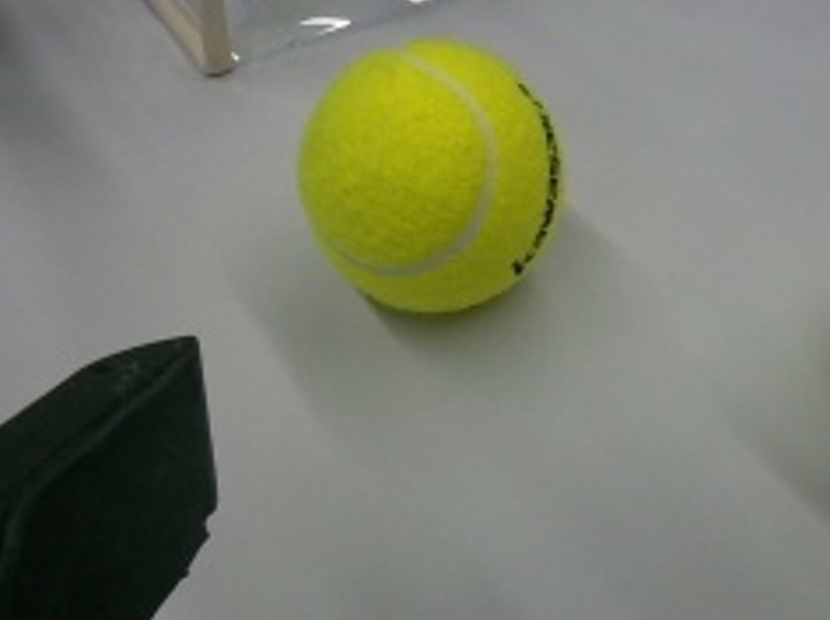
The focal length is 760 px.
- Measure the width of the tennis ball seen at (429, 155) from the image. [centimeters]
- About 6.0 centimetres across.
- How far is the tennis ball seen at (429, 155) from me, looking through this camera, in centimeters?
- Maybe 16.0 centimetres.
